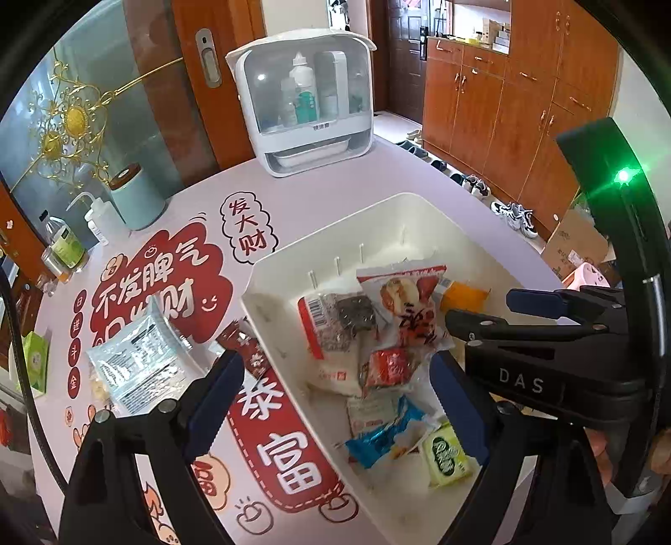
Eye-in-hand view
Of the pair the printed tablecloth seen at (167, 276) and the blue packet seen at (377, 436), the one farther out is the printed tablecloth.
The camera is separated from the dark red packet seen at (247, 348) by 27.9 cm.
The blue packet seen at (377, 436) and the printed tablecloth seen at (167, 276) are 39.3 cm apart.
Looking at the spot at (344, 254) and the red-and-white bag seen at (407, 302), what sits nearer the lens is the red-and-white bag seen at (407, 302).
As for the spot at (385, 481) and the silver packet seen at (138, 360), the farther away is the silver packet seen at (138, 360).
